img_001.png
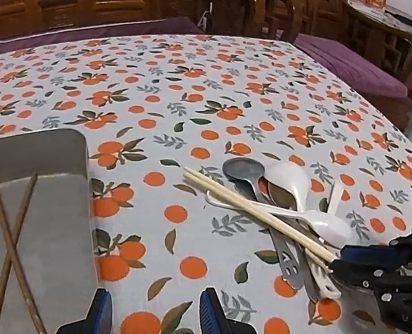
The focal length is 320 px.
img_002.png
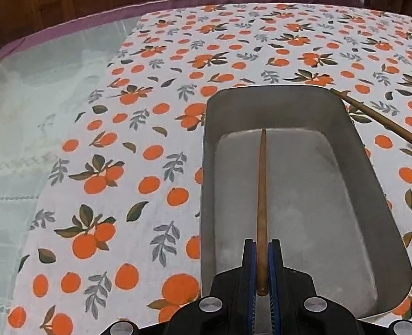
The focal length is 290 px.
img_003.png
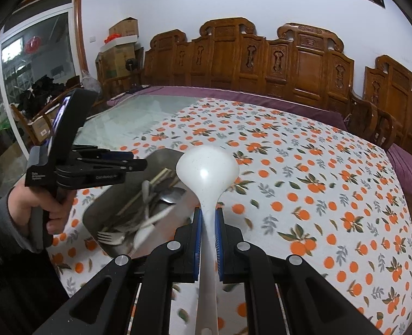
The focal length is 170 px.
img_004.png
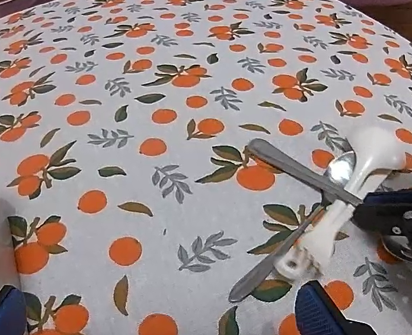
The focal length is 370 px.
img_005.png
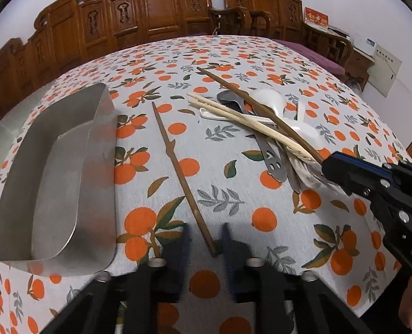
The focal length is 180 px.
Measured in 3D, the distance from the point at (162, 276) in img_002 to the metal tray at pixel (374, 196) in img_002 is 17 centimeters.
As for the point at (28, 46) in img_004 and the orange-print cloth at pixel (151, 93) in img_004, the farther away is the point at (28, 46) in img_004.
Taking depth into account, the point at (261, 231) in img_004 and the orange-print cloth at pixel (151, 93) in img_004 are 18 centimeters apart.
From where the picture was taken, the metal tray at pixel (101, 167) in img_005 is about 13 centimeters away.
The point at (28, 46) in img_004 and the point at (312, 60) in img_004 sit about 36 centimeters from each other.
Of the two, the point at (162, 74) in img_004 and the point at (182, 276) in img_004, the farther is the point at (162, 74) in img_004.
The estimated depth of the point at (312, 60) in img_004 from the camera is 39 centimeters.
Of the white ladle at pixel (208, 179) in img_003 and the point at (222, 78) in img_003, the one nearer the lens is the white ladle at pixel (208, 179) in img_003.
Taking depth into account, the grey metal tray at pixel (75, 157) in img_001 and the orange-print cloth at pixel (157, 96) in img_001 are 20 centimeters apart.
